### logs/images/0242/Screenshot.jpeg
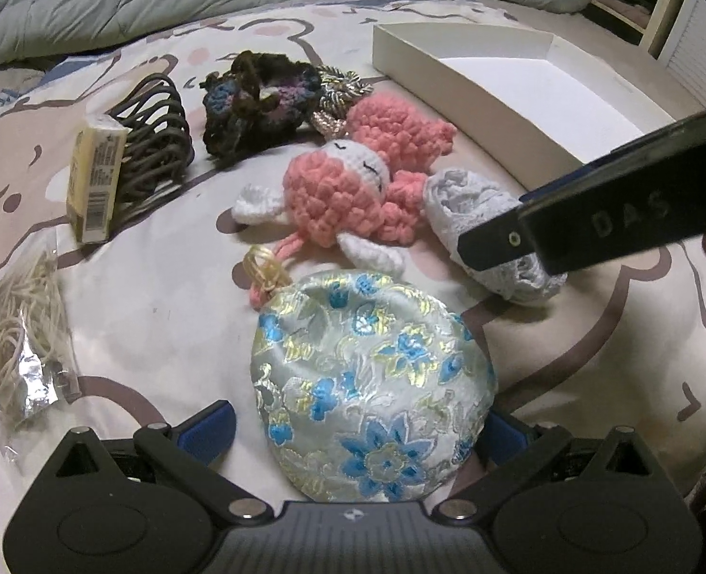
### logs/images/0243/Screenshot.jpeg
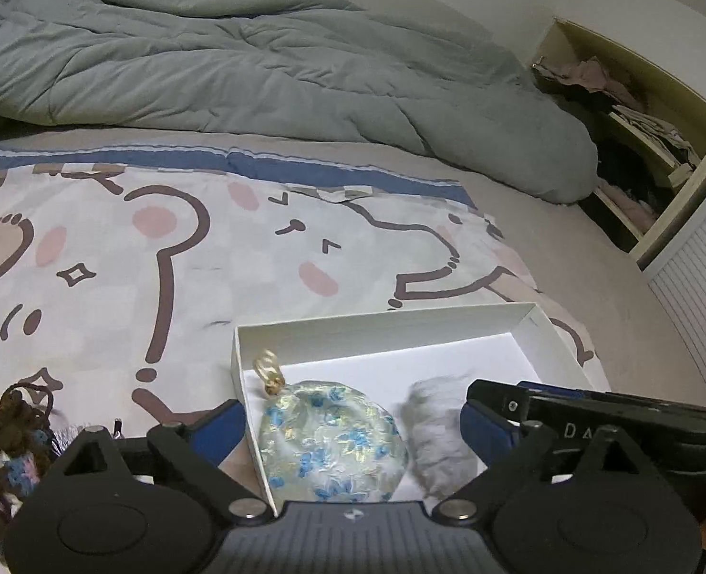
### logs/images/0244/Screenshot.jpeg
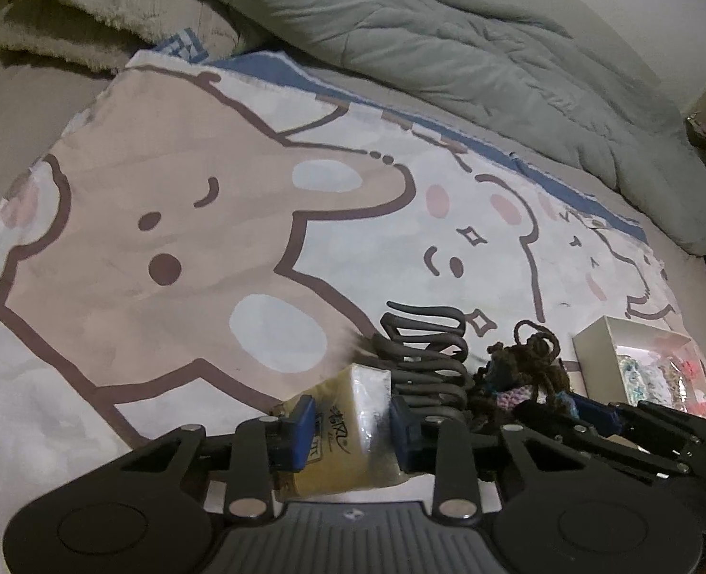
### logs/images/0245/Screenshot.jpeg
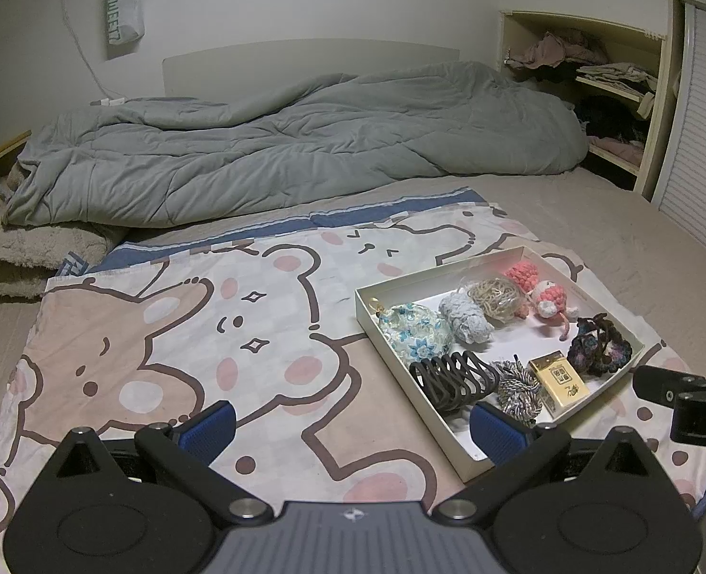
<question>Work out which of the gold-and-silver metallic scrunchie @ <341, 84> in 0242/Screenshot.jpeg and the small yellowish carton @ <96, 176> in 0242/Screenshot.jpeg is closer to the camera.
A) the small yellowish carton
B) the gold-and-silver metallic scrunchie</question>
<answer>A</answer>
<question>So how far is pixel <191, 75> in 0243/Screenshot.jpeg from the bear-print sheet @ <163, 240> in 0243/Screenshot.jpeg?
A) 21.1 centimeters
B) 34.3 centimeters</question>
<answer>B</answer>
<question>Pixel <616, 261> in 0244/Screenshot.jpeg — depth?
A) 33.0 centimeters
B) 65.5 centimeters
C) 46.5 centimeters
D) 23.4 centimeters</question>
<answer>C</answer>
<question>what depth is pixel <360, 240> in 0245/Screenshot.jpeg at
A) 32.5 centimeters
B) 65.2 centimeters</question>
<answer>B</answer>
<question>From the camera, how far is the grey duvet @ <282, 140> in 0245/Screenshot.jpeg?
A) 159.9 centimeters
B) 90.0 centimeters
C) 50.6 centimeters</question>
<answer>B</answer>
